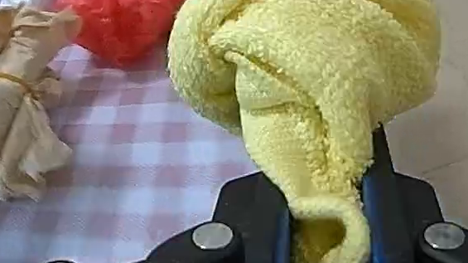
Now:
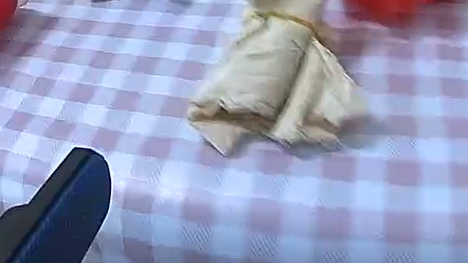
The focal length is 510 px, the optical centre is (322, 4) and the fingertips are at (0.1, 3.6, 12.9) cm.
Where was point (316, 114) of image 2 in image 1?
[20, 170]
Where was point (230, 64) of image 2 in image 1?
out of view
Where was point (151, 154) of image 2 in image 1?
out of view
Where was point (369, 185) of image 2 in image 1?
[67, 237]
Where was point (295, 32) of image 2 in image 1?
[7, 90]
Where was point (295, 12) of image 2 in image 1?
[8, 69]
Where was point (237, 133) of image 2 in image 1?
out of view
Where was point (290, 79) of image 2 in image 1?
[2, 137]
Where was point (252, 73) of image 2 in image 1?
out of view
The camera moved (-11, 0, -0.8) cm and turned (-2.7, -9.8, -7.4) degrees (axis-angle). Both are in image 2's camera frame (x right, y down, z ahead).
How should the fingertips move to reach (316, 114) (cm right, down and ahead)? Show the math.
Same point in image 1: (20, 170)
Lens distortion: too large to triangulate
Estimated depth ≈ 23.0 cm
Right of the camera = (x − centre x) × depth / focal length = (316 − 322) × 23.0 / 510 = -0.3 cm
Down from the camera = (y − centre y) × depth / focal length = (114 − 4) × 23.0 / 510 = 5.0 cm
Offset = (right, down, depth) − fingertips = (-0.3, 5.0, 23.0) − (0.1, 3.6, 12.9) = (-0.4, 1.4, 10.1) cm
Between the fingers? no
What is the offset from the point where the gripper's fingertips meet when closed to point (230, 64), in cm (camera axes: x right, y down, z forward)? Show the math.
Same point in image 1: out of view, so can't triangulate
Estimated depth ≈ 24.3 cm
Right of the camera = (x − centre x) × depth / focal length = (230 − 322) × 24.3 / 510 = -4.4 cm
Down from the camera = (y − centre y) × depth / focal length = (64 − 4) × 24.3 / 510 = 2.9 cm
Offset = (right, down, depth) − fingertips = (-4.4, 2.9, 24.3) − (0.1, 3.6, 12.9) = (-4.5, -0.7, 11.4) cm
Between the fingers? no
